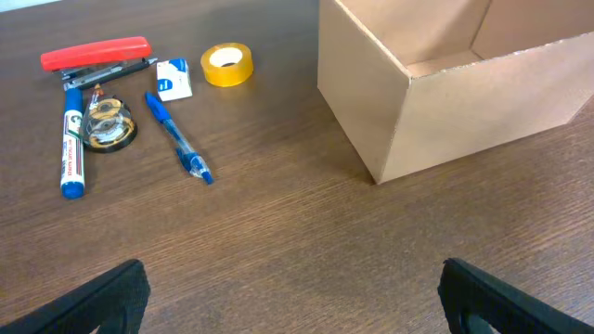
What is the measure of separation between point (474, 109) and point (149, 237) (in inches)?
9.73

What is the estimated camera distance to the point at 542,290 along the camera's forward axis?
19.2 cm

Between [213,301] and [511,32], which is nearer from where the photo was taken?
[213,301]

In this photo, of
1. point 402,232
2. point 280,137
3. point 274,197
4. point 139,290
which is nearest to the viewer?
point 139,290

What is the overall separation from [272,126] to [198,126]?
0.072 m

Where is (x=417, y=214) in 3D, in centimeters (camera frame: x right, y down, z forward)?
(9.0, 3.6, 22.7)

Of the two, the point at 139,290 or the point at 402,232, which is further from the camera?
the point at 402,232

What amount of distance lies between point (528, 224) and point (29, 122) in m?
0.458

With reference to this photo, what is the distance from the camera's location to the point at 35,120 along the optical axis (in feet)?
0.998

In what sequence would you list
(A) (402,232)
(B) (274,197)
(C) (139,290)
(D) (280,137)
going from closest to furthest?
(C) (139,290), (A) (402,232), (B) (274,197), (D) (280,137)

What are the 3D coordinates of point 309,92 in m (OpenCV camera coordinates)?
(0.012, -0.079, 0.314)

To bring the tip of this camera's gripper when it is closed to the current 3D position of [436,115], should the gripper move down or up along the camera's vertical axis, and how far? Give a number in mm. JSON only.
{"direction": "up", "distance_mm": 67}

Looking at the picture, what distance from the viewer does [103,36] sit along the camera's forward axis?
1.302ft

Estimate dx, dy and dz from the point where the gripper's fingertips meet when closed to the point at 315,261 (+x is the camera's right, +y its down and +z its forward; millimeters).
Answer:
(13, 31, 114)

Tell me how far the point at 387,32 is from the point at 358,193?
0.546 feet

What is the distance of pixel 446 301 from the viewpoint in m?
0.092

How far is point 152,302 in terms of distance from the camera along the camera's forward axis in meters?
0.196

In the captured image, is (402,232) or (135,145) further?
(135,145)

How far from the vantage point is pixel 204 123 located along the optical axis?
292 mm

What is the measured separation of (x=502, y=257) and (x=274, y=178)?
0.575 feet

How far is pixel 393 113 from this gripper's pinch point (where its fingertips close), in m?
0.130

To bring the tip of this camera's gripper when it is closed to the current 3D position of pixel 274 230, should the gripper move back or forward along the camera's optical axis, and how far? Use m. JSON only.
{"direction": "forward", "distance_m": 0.128}

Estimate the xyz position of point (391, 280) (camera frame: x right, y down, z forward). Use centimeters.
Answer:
(6.2, 7.5, 20.0)

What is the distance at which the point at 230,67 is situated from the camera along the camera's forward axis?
1.028 ft

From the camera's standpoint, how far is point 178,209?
0.778 feet

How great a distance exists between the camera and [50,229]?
0.230 meters

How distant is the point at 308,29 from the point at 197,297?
0.335m
